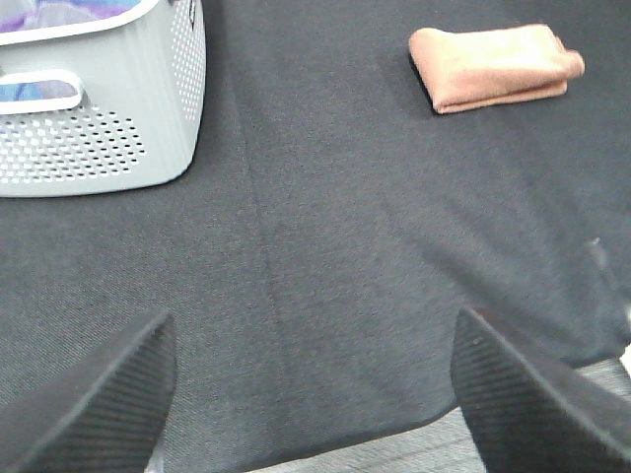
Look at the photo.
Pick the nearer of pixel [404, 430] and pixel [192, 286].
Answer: pixel [404, 430]
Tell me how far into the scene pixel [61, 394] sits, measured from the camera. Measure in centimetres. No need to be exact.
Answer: 8 cm
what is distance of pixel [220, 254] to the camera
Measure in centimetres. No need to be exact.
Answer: 44 cm
